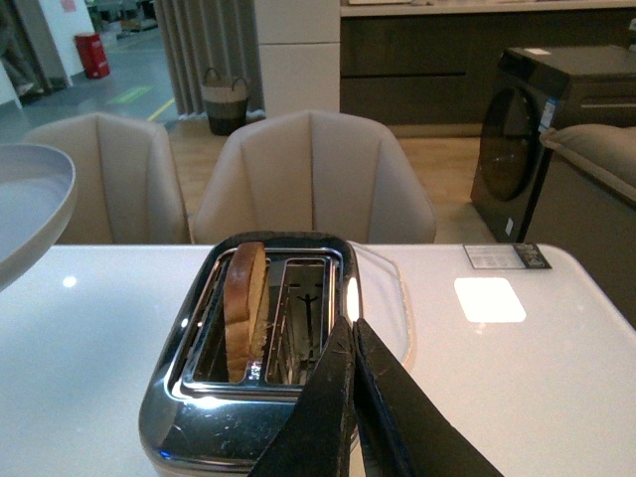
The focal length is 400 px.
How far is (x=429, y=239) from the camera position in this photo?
2.654 feet

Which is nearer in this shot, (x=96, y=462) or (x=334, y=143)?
(x=96, y=462)

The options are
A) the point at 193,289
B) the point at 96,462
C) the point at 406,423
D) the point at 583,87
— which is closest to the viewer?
the point at 406,423

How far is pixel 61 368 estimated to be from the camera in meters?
0.524

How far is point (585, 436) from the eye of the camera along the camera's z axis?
437 millimetres

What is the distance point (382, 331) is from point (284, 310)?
24.1cm

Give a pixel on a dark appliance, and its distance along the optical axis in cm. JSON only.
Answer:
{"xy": [556, 119], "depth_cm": 147.7}

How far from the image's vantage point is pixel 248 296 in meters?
0.295

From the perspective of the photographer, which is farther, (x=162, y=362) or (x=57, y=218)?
(x=162, y=362)

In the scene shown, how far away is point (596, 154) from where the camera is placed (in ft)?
4.068

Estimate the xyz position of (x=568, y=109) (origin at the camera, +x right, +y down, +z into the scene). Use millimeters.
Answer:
(930, -495, 1453)

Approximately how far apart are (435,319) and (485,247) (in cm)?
21.9

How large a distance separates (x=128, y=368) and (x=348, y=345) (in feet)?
1.733

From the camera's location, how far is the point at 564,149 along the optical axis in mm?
1383

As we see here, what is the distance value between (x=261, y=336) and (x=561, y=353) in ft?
1.450

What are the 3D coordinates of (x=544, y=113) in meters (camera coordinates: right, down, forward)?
(0.884, -0.507, 1.535)

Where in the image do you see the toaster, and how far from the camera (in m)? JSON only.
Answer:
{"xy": [247, 398], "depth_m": 0.261}

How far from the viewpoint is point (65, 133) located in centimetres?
90.5

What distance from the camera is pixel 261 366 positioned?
0.286 m
